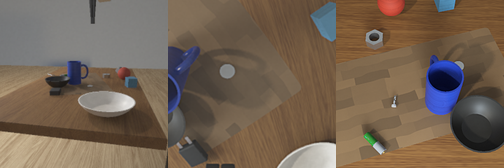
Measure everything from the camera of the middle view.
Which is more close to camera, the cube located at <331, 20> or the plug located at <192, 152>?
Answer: the cube
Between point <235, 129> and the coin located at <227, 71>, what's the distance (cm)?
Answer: 11.7 cm
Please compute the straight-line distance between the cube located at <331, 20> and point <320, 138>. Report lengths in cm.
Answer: 24.3 cm
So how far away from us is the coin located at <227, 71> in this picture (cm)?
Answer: 40.9 cm
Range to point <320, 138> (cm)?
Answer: 49.0 cm
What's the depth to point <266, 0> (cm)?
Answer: 37.3 cm
